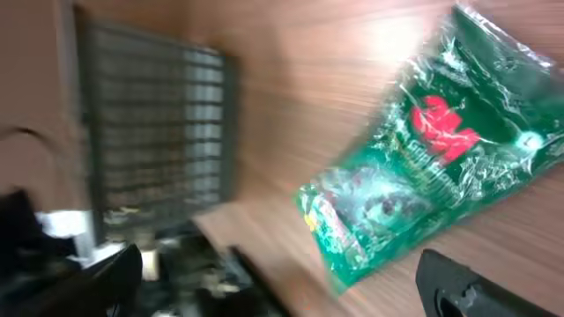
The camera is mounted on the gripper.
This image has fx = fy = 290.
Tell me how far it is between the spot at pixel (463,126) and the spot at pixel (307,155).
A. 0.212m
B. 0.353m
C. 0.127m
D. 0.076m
A.
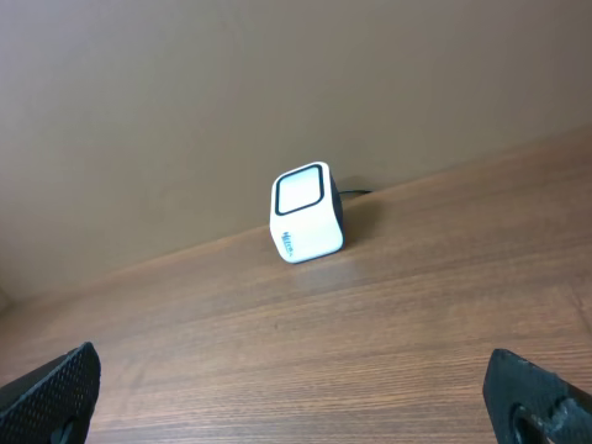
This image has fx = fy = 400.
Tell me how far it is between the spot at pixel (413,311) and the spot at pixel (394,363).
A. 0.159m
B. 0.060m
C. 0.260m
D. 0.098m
B.
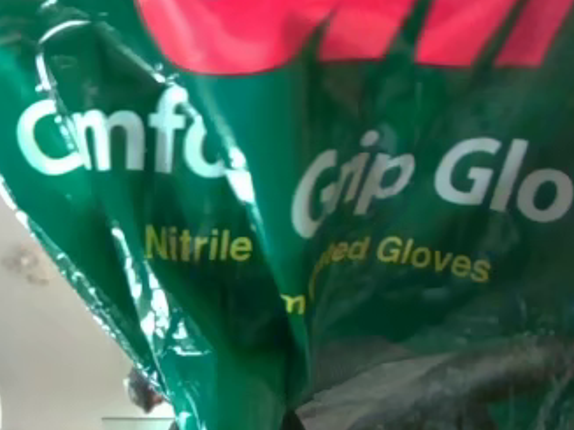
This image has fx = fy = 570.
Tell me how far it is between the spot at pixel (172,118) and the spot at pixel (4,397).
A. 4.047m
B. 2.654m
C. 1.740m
A.
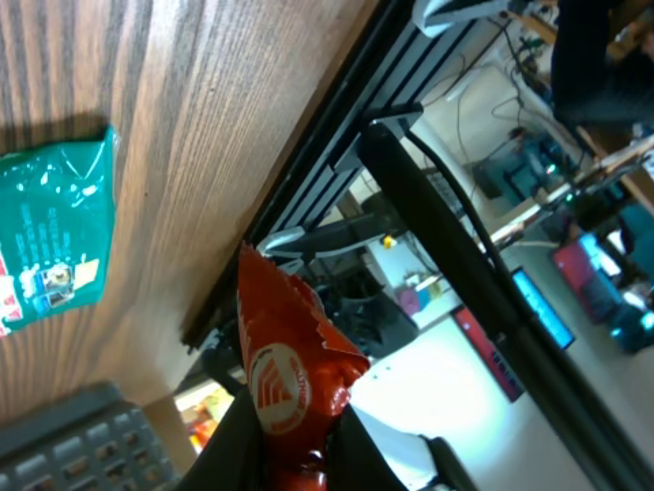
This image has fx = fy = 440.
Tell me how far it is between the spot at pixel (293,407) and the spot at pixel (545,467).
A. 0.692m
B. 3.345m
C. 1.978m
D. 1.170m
B.
